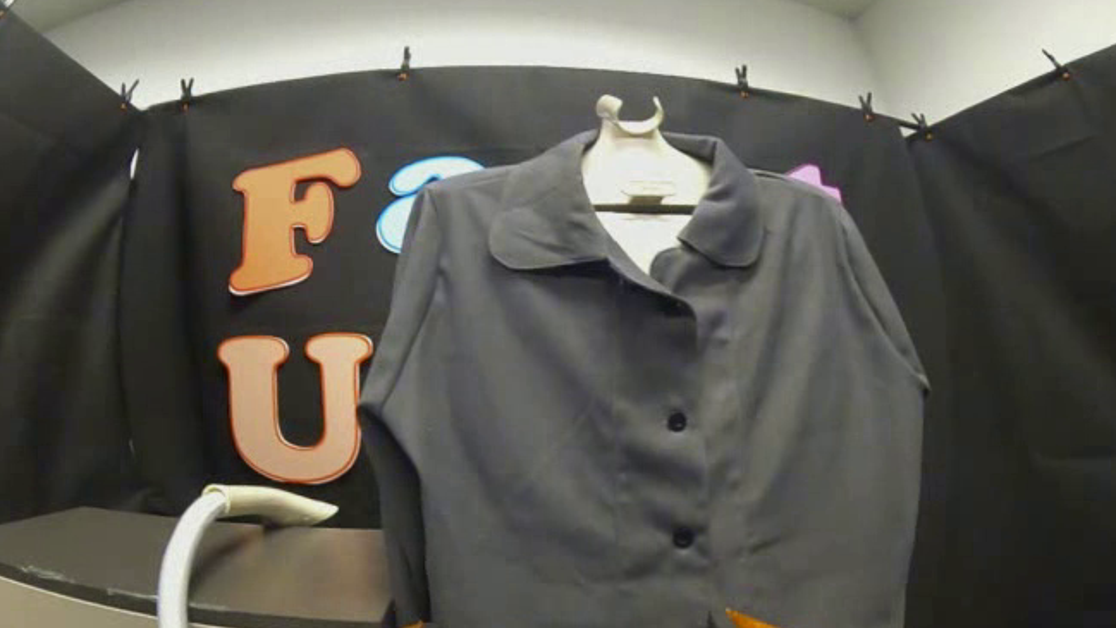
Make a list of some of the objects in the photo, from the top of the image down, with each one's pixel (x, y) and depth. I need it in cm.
- orange letter F: [279, 200]; 95.3 cm
- blue letter: [392, 221]; 98.7 cm
- black curtain: [183, 226]; 93.9 cm

